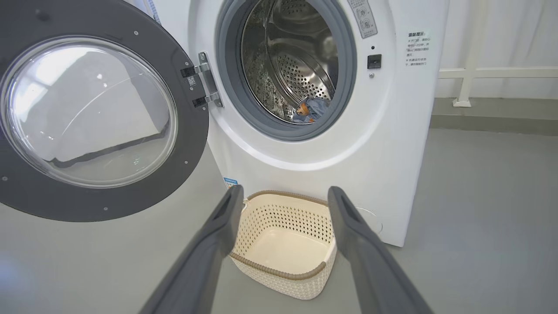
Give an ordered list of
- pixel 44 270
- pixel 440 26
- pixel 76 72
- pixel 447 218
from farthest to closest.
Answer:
1. pixel 44 270
2. pixel 447 218
3. pixel 76 72
4. pixel 440 26

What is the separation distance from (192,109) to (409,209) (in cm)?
52.7

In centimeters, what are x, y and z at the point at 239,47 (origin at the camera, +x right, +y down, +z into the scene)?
(-9.3, -26.1, 50.8)

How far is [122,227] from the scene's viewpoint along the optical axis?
0.81 m

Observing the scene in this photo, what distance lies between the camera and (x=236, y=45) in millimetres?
496

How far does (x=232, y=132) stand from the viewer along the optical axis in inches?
23.44

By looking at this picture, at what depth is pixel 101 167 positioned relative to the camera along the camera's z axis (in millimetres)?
413

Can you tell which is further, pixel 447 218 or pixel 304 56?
pixel 304 56

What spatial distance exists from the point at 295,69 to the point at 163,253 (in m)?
0.73

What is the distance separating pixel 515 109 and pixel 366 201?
3.162ft

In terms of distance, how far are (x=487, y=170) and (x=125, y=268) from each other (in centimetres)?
120.8

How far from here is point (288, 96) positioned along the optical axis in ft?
2.26

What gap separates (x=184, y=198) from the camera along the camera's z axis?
2.918 feet

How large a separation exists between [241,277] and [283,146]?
0.35m

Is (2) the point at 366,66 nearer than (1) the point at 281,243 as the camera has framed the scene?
Yes

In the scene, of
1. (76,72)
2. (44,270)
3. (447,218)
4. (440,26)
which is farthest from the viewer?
(44,270)

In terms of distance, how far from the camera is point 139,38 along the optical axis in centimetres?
40.3

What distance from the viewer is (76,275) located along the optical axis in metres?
0.65

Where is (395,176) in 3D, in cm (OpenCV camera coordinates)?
(22.6, 3.8, 41.1)

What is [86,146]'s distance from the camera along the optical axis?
0.39 metres

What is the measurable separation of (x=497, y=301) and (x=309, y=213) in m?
0.41

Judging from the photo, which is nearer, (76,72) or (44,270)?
(76,72)

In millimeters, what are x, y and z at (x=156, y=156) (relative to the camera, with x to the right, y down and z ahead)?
(-275, 0, 479)
